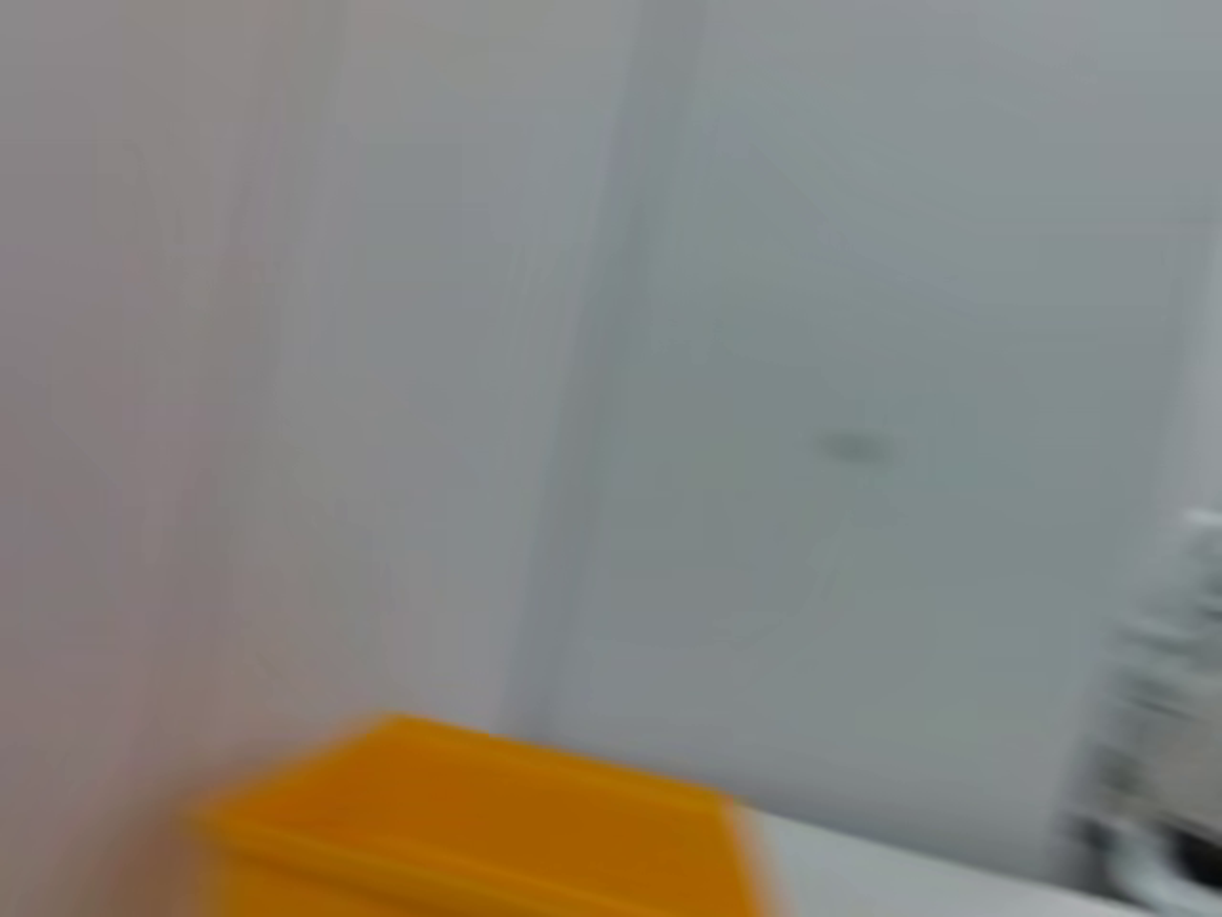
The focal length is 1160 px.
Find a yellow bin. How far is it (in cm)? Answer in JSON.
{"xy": [422, 820], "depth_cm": 57.0}
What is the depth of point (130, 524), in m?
0.428
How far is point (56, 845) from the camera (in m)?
0.439
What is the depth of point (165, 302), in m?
0.412
